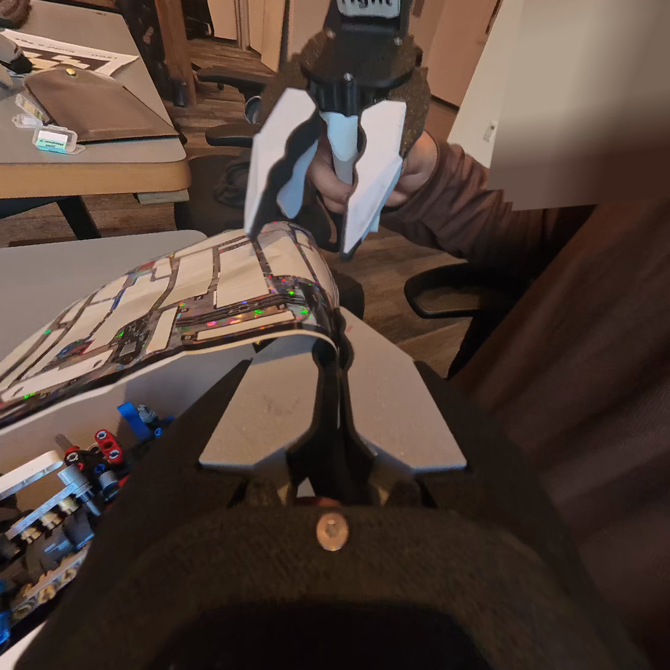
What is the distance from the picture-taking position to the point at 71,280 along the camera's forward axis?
0.930 ft

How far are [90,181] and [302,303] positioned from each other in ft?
1.109

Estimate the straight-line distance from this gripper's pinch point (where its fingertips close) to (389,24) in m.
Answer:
0.186

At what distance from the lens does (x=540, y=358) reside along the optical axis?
172 millimetres

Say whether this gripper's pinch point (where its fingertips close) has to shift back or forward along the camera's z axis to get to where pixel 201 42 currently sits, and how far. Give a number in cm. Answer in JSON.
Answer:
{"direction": "forward", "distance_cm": 461.8}

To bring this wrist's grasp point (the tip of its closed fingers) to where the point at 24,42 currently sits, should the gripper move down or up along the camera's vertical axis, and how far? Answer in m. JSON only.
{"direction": "up", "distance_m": 0.519}

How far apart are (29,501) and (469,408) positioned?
0.249 metres

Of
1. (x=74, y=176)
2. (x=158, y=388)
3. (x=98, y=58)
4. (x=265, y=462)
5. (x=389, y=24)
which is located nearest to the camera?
(x=265, y=462)

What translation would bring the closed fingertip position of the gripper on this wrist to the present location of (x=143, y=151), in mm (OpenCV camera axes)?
(-215, -191, 164)

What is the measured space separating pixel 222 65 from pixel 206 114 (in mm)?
2314

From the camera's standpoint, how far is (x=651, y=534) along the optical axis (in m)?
0.114

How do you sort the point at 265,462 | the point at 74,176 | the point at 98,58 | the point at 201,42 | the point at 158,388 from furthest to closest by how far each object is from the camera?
the point at 201,42
the point at 98,58
the point at 74,176
the point at 158,388
the point at 265,462

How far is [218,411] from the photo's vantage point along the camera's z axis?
0.077m

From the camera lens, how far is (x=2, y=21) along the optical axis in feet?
1.811

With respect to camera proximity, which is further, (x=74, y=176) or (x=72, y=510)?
(x=74, y=176)

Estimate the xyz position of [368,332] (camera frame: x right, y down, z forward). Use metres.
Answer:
(0.013, -0.001, 0.109)

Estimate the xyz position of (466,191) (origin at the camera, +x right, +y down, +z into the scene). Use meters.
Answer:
(0.128, -0.140, 0.274)

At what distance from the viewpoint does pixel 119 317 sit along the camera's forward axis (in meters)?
0.132

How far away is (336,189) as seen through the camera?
22.4 centimetres

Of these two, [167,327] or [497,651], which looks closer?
[497,651]

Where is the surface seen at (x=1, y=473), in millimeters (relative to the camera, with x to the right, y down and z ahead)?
(-208, 86, 175)

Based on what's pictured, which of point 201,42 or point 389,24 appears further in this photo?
point 201,42

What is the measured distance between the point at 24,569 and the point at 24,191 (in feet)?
1.081

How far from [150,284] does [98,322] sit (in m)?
0.030

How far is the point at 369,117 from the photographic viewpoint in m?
0.160

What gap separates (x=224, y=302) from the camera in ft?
0.370

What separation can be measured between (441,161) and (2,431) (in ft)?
1.061
